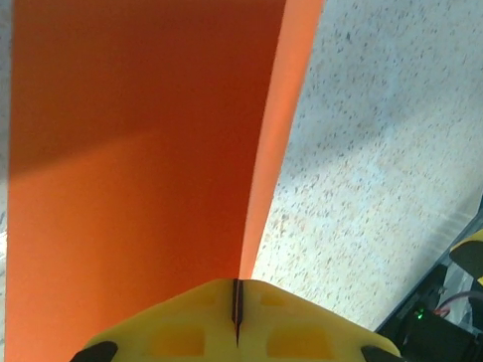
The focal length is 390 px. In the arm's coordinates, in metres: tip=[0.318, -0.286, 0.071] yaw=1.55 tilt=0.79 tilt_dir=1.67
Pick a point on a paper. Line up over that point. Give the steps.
Paper: at (134, 118)
Spot straight below the gripper: (119, 213)
Gap right in the picture ≈ 0.008 m
Gap up in the picture ≈ 0.032 m
Picture right, in the arm's axes = (cos(yaw), sin(yaw)) = (cos(1.55), sin(1.55)) = (0.021, 1.000)
Picture up, in the arm's axes = (-sin(yaw), cos(yaw)) = (-1.000, 0.021)
Move = gap right × picture right + gap up × picture up = 0.008 × (0.021, 1.000) + 0.032 × (-1.000, 0.021) = (-0.032, 0.009) m
Goal = tip + move = (0.318, -0.286) + (-0.032, 0.009) = (0.286, -0.277) m
Length of the move = √((-0.032)² + 0.009²) = 0.033 m
Lined up already (within 0.02 m)? 0.033 ≥ 0.02, so no
